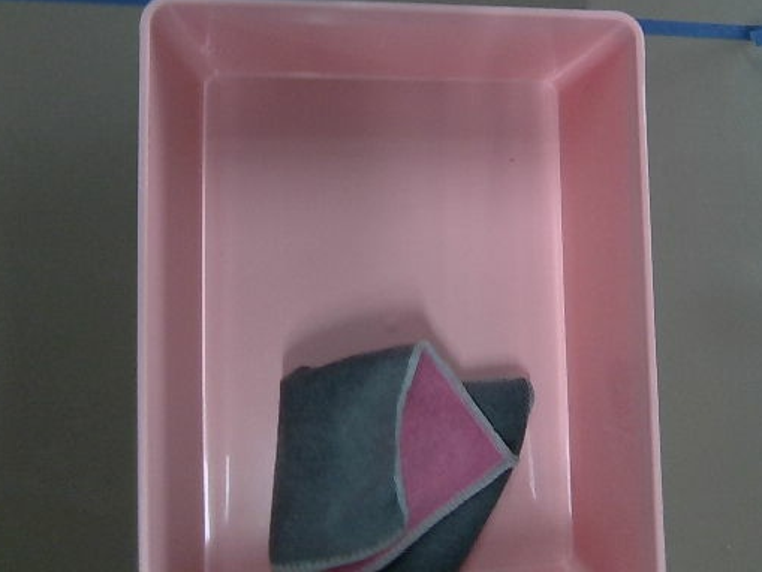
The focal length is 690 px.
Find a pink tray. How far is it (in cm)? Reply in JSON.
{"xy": [610, 301], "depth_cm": 38.3}
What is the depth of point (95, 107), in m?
0.407
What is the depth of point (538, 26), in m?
0.359
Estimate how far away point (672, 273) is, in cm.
45.4
